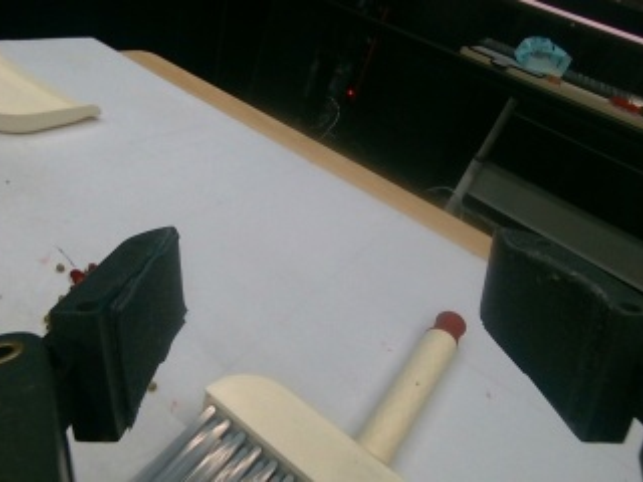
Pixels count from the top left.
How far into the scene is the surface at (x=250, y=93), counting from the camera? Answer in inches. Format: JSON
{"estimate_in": 61.6}
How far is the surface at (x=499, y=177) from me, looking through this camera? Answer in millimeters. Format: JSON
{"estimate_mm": 1647}
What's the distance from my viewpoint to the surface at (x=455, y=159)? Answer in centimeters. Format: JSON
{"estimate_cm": 174.8}
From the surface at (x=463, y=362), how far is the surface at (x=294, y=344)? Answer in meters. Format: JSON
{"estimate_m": 0.123}
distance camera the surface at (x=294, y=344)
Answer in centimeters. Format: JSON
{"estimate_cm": 27.8}
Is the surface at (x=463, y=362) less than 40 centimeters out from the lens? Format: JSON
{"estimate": true}
